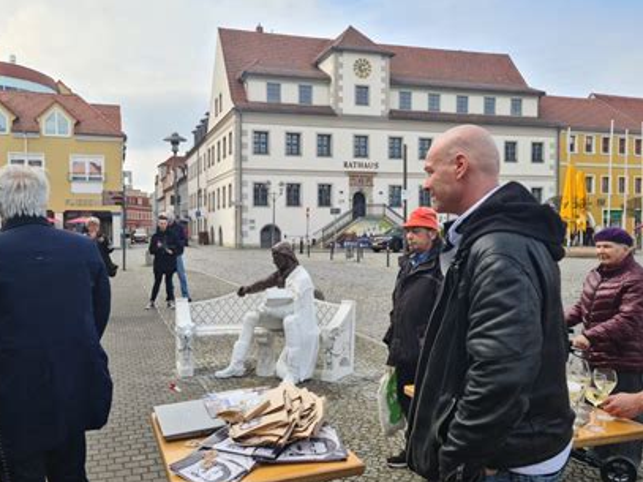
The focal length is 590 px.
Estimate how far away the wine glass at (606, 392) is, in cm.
348.4
